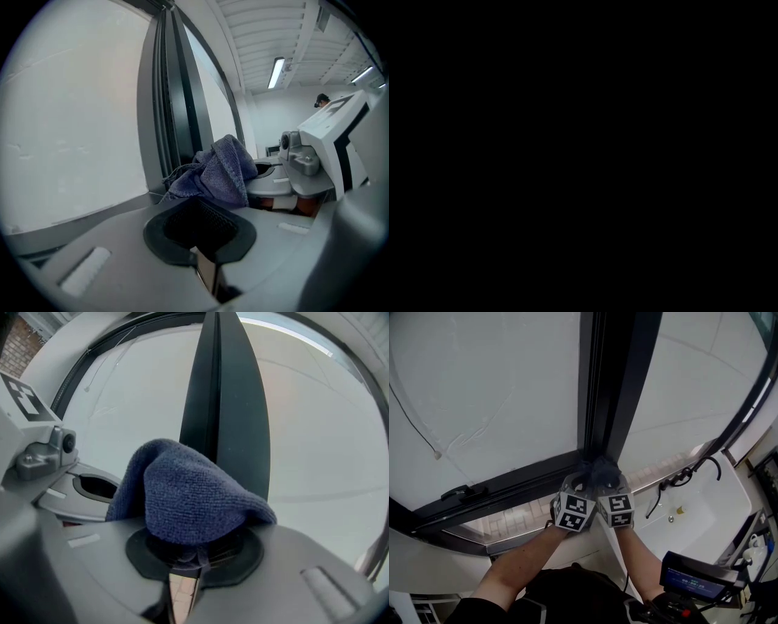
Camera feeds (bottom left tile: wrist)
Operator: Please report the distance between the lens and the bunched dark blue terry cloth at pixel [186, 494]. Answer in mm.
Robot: 63mm, roughly.
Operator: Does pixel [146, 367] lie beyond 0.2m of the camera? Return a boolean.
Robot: true
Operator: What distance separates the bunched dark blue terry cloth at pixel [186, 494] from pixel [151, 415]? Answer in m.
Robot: Estimated: 0.250m.
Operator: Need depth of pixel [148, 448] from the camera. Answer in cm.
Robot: It's roughly 7.9cm from the lens.
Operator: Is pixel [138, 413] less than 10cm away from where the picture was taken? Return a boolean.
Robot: false
